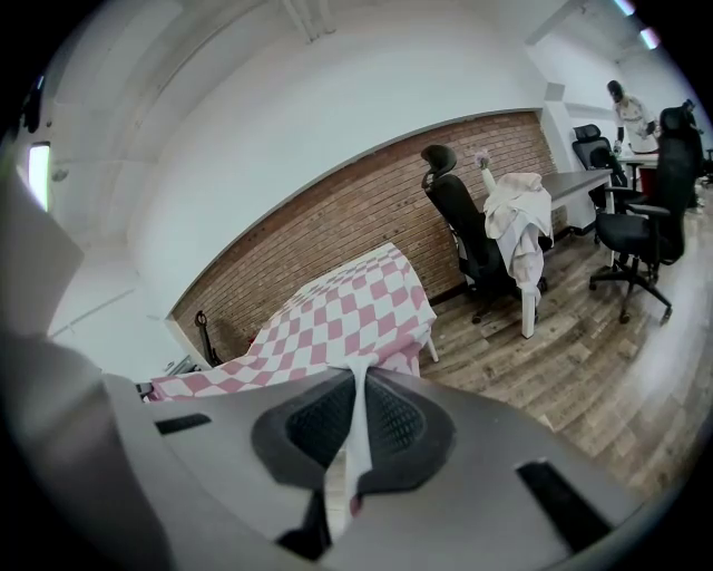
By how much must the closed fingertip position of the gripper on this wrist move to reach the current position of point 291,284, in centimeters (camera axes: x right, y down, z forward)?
(-66.7, -7.6, 150.4)

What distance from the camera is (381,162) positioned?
3.867ft

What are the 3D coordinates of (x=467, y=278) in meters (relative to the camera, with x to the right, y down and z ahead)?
(1.020, -0.085, 1.437)

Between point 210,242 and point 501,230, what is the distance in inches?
90.78

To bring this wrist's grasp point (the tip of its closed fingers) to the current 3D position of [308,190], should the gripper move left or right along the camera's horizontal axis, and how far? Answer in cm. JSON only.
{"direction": "left", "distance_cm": 42.7}

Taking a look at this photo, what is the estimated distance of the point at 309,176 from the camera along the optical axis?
1131 millimetres

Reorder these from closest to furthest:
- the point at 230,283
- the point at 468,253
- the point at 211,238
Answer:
the point at 468,253 < the point at 211,238 < the point at 230,283

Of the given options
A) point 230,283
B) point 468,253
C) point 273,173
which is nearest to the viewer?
point 468,253

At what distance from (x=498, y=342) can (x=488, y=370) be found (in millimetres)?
225

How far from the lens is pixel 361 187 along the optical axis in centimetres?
126.5

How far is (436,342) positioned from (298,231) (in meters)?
1.478

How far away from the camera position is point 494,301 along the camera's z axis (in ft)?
3.871

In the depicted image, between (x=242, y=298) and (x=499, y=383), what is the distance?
2.374m

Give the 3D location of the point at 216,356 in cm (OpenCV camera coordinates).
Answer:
(-174.0, 84.4, 161.8)

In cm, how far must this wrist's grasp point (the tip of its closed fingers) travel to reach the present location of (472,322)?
138.2

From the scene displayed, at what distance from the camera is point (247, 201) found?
120.8 centimetres

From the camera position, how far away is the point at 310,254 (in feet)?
4.894

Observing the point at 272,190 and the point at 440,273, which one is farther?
the point at 440,273

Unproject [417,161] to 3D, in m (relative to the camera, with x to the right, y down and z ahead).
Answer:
(0.474, -1.030, 1.154)

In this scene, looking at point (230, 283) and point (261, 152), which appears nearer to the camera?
point (261, 152)

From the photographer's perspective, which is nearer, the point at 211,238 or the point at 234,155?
the point at 234,155

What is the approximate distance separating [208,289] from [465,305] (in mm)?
2873

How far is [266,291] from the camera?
5.447 feet

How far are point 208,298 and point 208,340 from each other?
597 mm

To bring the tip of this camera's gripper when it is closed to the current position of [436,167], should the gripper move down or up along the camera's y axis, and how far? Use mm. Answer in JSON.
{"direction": "up", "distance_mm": 756}

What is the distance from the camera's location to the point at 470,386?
761 mm

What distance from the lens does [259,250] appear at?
1508mm
